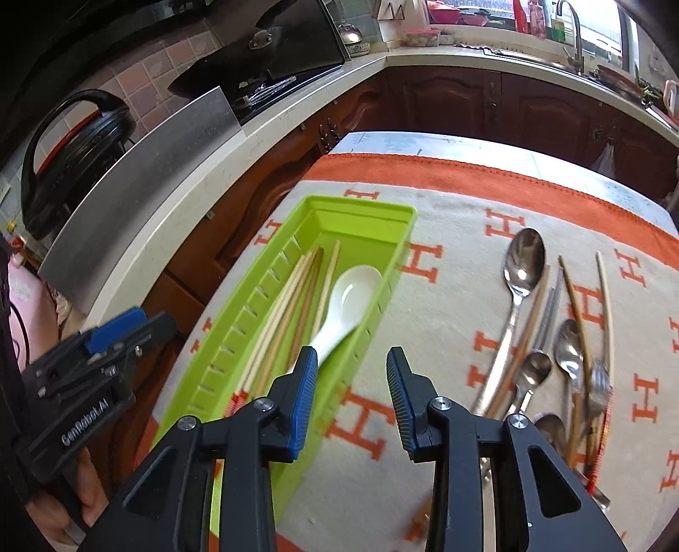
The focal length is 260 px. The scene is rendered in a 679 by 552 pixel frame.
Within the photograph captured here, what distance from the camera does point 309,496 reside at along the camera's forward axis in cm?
14.6

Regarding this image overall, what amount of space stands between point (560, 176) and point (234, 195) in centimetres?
47.4

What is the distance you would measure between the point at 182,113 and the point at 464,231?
381 millimetres

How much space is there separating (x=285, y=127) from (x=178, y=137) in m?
0.17

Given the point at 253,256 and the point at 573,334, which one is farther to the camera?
the point at 253,256

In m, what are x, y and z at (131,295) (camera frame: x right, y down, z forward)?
(-0.231, 0.003, 0.202)

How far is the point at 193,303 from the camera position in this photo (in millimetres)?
304

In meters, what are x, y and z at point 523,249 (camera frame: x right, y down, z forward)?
(0.150, -0.037, 0.189)

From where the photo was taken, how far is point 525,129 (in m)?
0.55

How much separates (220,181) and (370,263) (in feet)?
0.70

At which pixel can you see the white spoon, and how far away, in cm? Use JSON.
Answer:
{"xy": [350, 299], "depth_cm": 21.4}

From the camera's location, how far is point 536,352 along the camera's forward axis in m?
0.15

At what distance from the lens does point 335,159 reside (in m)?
0.37

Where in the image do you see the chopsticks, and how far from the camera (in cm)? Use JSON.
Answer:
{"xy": [293, 297], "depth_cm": 23.6}

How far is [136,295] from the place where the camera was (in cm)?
20.8

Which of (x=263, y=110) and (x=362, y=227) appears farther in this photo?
(x=263, y=110)

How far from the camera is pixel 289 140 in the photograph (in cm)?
37.8

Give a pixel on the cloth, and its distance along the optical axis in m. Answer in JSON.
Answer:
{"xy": [446, 297], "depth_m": 0.208}

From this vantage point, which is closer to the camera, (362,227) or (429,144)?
(362,227)

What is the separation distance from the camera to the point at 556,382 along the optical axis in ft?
0.47
